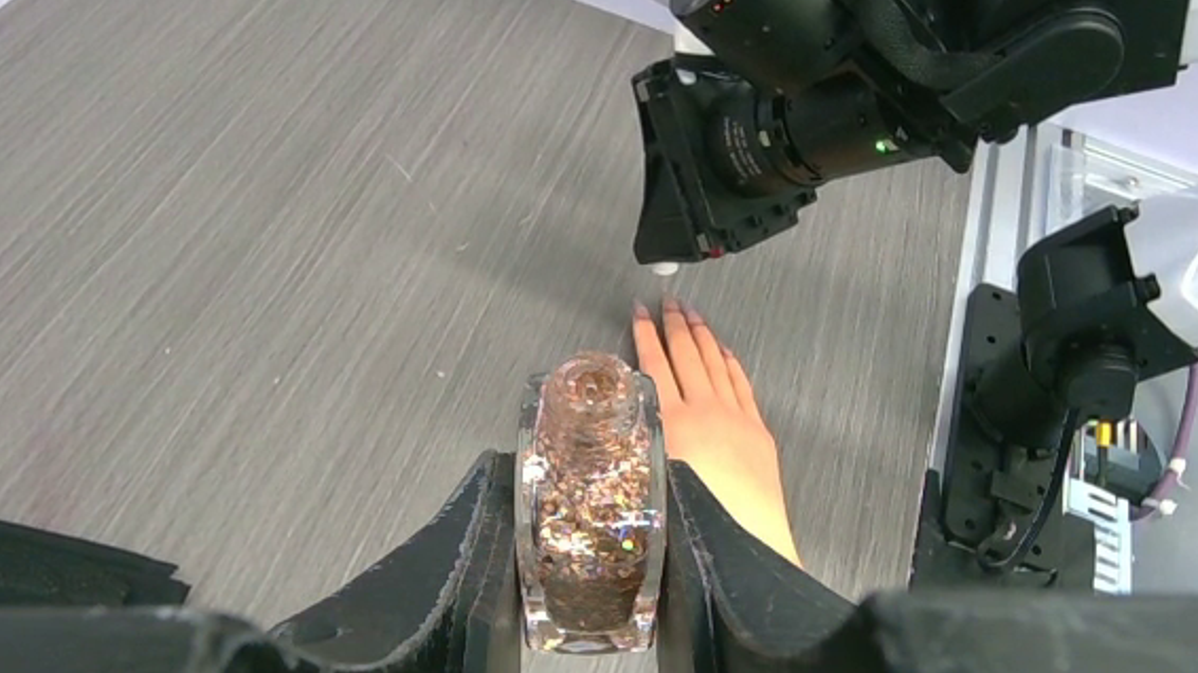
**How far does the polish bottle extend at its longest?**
roughly 4.4 centimeters

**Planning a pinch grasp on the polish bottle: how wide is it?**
roughly 1.9 centimeters

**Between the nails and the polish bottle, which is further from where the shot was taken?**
the nails

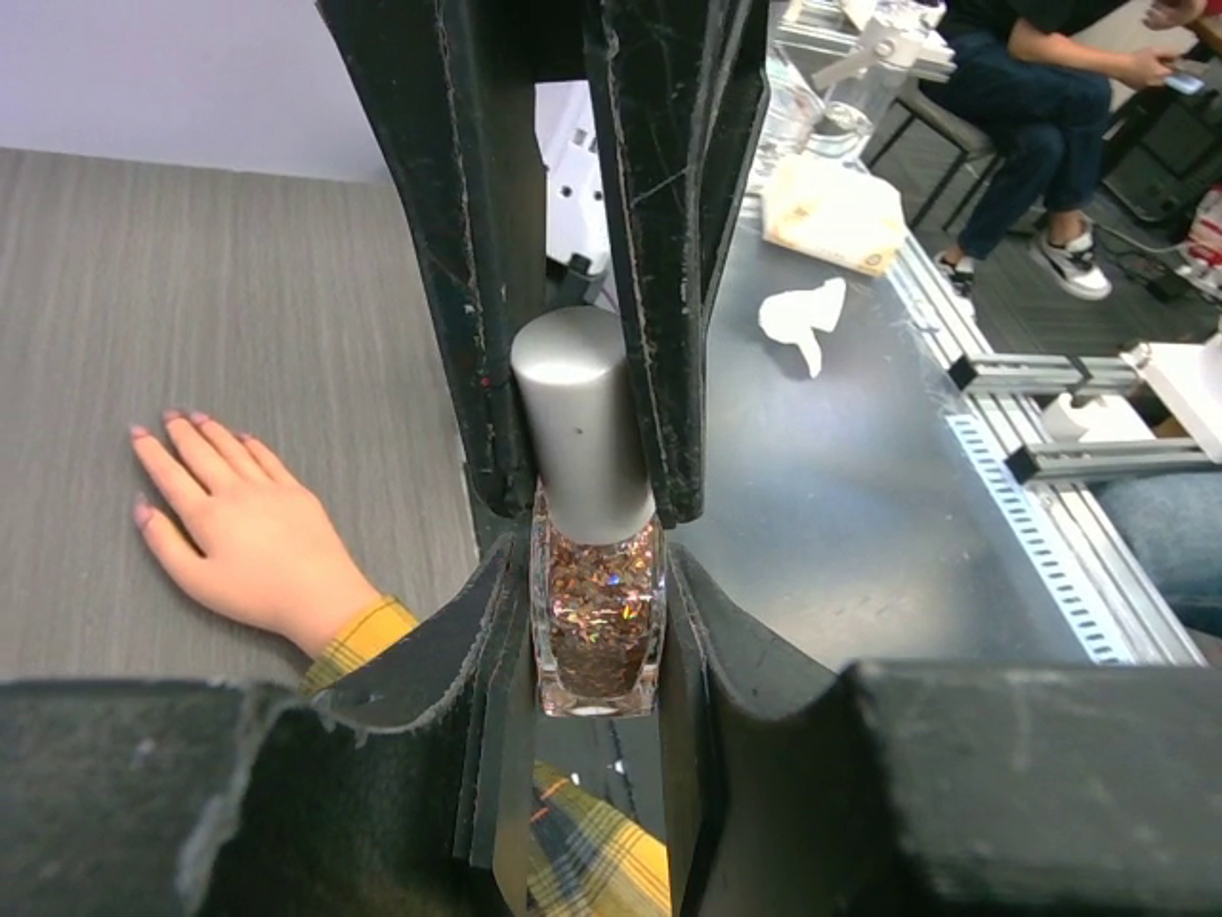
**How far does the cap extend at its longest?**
roughly 3.1 centimeters

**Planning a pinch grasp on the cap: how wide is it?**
roughly 1.3 centimeters

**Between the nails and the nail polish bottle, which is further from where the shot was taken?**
the nails

